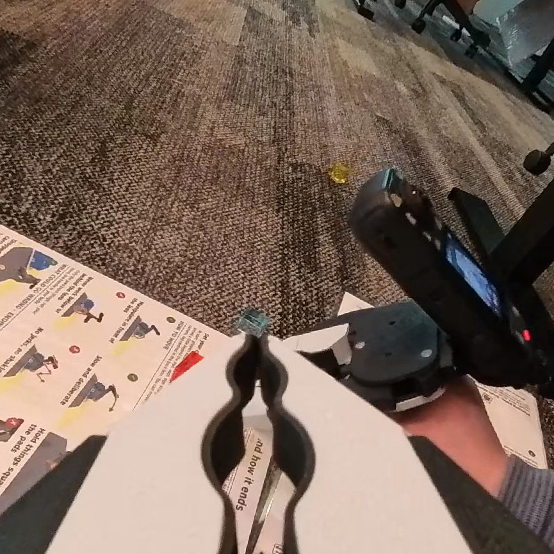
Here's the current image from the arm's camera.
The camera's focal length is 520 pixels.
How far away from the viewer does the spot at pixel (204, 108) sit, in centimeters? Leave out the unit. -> 96.0
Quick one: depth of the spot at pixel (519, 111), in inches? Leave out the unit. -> 97.6
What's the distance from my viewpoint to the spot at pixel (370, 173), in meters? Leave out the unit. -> 1.053
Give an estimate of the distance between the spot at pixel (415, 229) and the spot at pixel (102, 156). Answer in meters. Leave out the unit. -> 0.548
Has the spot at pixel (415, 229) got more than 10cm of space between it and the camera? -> yes
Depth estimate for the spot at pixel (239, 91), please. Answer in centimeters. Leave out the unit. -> 111.1
